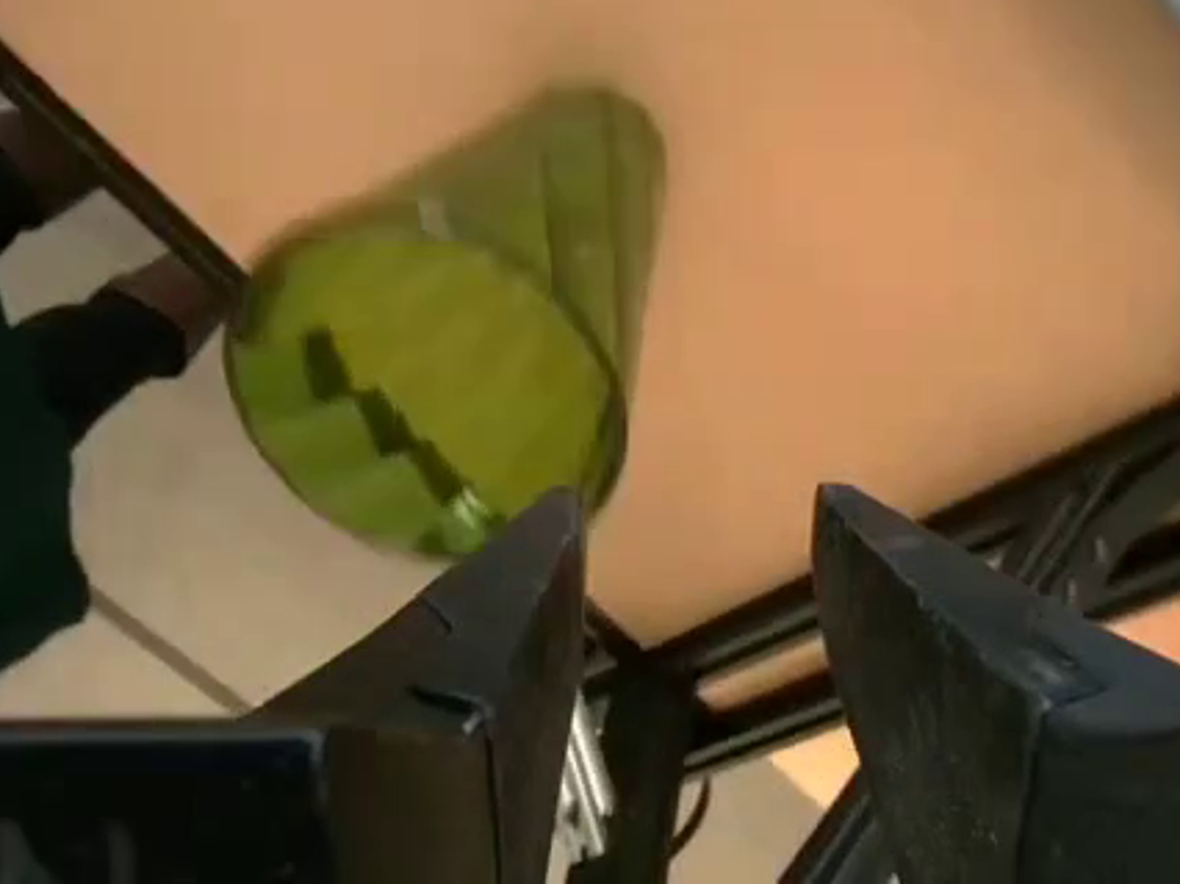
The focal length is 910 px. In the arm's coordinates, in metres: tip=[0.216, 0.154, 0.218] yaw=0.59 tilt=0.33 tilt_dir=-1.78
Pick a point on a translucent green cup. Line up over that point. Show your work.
Translucent green cup: pixel (433, 333)
Where the gripper would land: (836, 65)
Error right in the image ≈ -0.079 m
Error up in the image ≈ -0.030 m
Image right, in the arm's axes = (cos(yaw), sin(yaw)) = (cos(0.59), sin(0.59)) = (0.831, 0.556)
Image up, in the arm's axes = (-sin(yaw), cos(yaw)) = (-0.556, 0.831)
Move = error right · image right + error up · image up = -0.079 · (0.831, 0.556) + (-0.030) · (-0.556, 0.831) = (-0.049, -0.069) m
Goal = tip + move = (0.216, 0.154) + (-0.049, -0.069) = (0.167, 0.085) m
Distance to move = √((-0.049)² + (-0.069)²) = 0.085 m
Lined up to begin with (within 0.02 m)? 0.085 ≥ 0.02, so no
